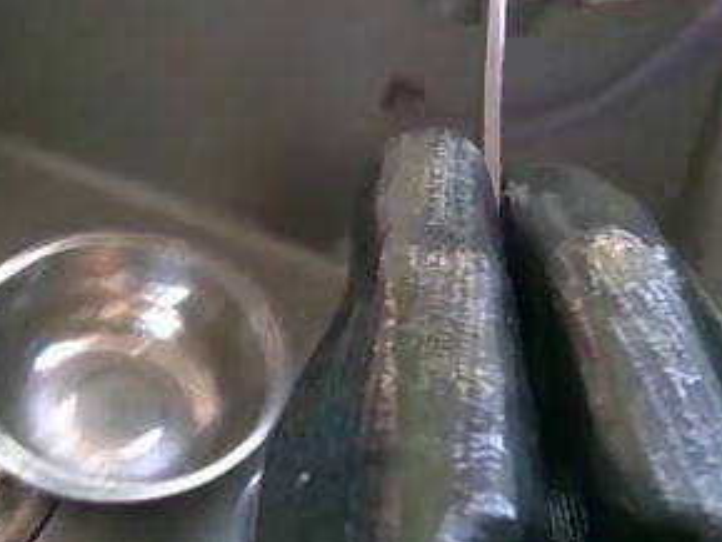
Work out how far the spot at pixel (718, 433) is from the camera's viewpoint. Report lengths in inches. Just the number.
2.4

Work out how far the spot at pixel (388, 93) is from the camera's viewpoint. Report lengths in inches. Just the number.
18.5

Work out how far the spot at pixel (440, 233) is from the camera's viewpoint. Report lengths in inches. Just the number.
2.9

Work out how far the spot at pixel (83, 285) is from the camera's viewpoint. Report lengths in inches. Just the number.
19.1

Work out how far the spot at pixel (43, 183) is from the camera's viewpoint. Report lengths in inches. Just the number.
23.2

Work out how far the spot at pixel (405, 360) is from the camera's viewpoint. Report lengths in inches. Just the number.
2.5

